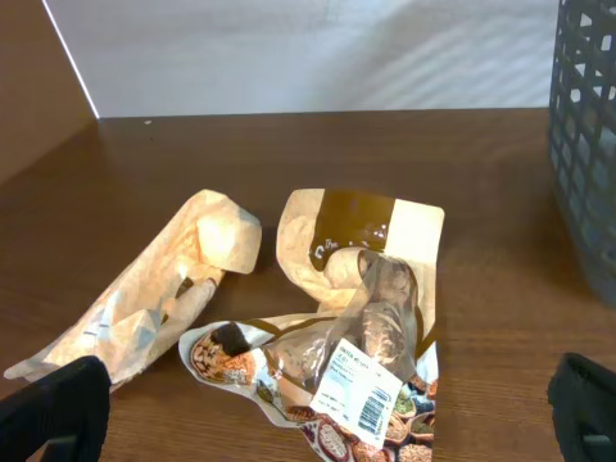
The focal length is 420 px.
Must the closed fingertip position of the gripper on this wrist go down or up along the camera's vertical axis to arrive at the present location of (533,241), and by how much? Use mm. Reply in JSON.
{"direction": "up", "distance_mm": 25}

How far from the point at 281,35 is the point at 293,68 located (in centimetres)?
4.6

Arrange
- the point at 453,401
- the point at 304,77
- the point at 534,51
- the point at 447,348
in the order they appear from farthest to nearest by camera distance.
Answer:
the point at 304,77, the point at 534,51, the point at 447,348, the point at 453,401

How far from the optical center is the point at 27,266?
1.372 feet

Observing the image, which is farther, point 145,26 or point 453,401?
point 145,26

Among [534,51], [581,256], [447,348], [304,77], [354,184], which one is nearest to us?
[447,348]

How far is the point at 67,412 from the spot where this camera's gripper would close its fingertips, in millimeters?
53

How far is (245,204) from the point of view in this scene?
45.0 centimetres

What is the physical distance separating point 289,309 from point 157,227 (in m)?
0.19

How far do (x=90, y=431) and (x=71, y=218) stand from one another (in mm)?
451

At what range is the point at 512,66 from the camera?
52.3 centimetres

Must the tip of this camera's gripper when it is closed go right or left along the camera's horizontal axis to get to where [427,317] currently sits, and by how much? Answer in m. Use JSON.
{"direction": "right", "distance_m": 0.075}

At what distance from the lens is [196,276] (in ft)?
1.11

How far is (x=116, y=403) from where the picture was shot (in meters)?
0.09

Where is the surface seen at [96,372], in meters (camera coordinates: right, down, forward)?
(-0.041, 0.028, 0.085)

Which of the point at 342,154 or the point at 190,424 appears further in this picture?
the point at 342,154

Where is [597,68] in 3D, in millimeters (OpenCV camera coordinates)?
(184, -103, 247)

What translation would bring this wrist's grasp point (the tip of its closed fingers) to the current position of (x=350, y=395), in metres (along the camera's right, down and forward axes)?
(0.015, 0.053, 0.122)

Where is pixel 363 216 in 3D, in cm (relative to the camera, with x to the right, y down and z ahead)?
(4.4, -1.1, 31.9)

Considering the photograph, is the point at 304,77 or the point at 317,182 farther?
the point at 304,77

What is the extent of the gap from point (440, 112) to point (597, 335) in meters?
0.39

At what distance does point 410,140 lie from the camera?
0.52m

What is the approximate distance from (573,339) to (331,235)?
18.0cm

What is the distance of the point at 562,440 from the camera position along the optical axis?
87mm

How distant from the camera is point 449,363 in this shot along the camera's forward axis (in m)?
0.26

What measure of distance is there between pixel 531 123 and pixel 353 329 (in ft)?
1.39

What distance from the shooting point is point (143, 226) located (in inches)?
17.49
